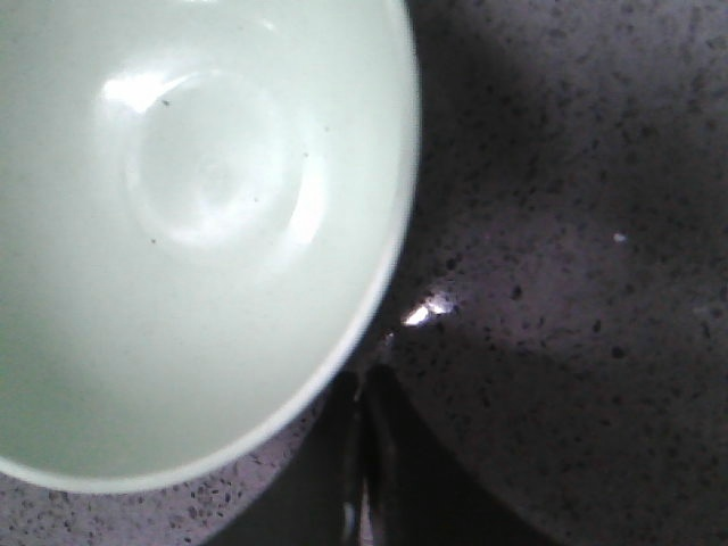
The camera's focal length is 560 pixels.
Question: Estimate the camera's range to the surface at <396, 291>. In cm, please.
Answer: approximately 14.7 cm

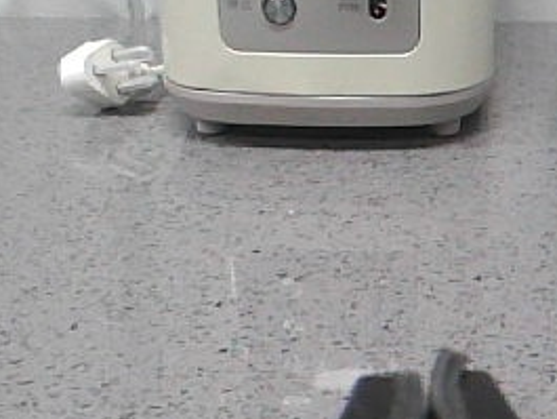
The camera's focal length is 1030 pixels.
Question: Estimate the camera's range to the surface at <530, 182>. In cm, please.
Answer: approximately 41.1 cm

